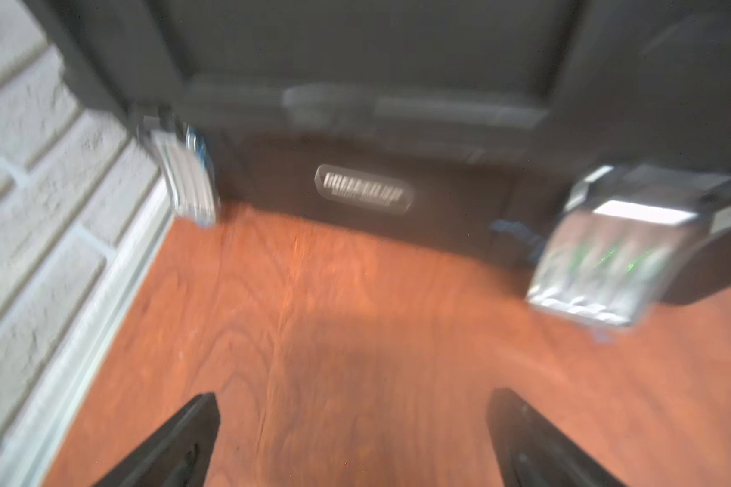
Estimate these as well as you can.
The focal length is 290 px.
<question>How far forward is the black toolbox at x=373, y=60, measured from the fingertips along where the gripper points? No need to be exact.</question>
<answer>6 cm.</answer>
<question>How much higher or lower than the tool line is the black toolbox at x=373, y=60, as seen by the wrist camera? No need to be exact.</question>
<answer>Up 9 cm.</answer>
